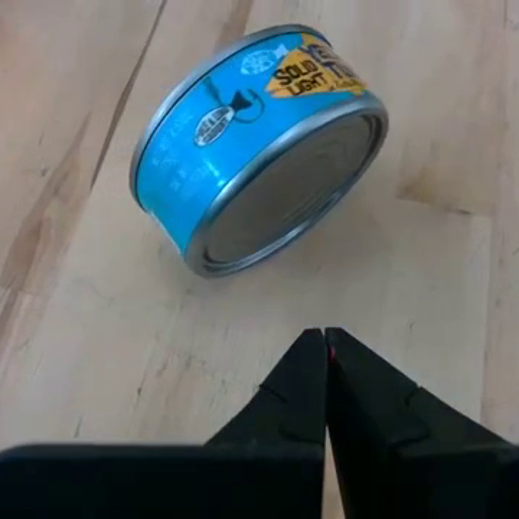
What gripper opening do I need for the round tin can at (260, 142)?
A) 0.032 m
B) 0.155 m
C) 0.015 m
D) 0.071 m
D
